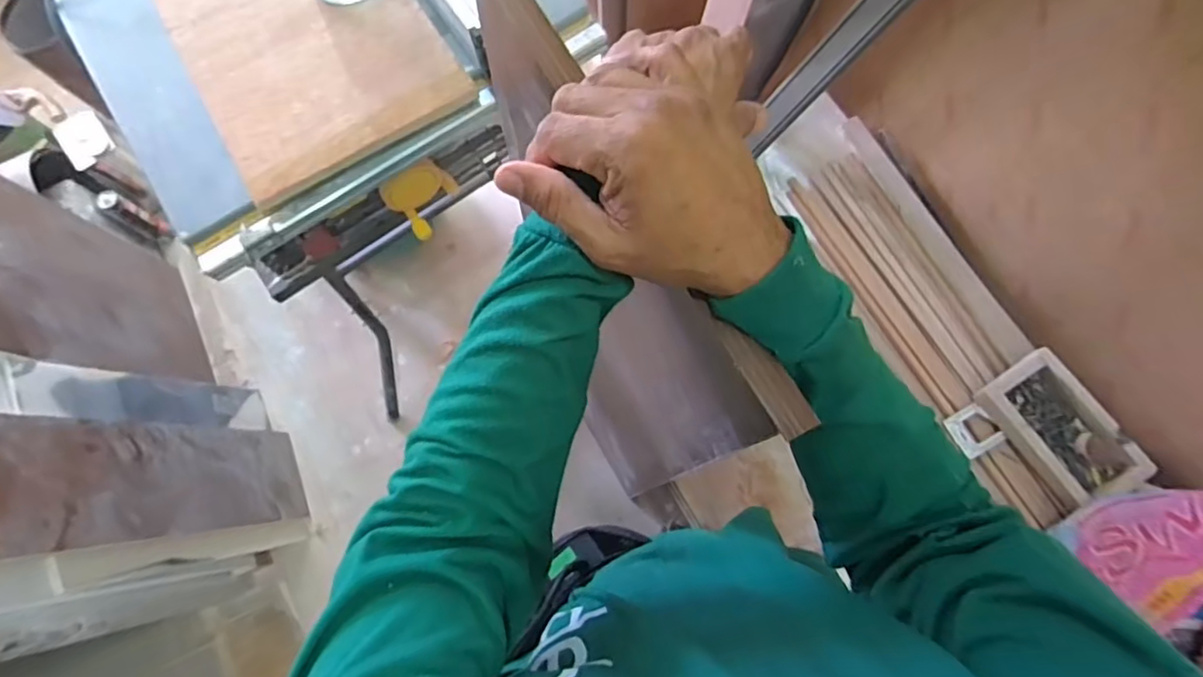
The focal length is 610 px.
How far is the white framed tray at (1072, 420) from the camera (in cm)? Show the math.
Opposite edges: (1010, 366), (1124, 491)
Real size ≈ 24.8 cm
Size in pixels = √((1124 − 1010)² + (491 − 366)²) = 169 px
Distance = focal length × real size ÷ size in pixels = 610 × 24.8 ÷ 169 = 89.5 cm
